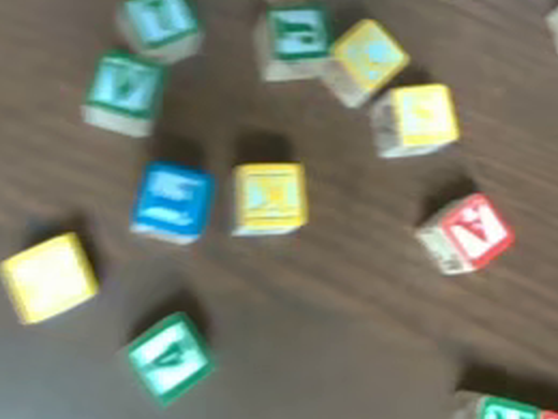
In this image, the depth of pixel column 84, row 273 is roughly 30.9 cm.
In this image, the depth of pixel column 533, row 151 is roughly 40.2 cm.
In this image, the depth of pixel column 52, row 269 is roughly 30.6 cm.
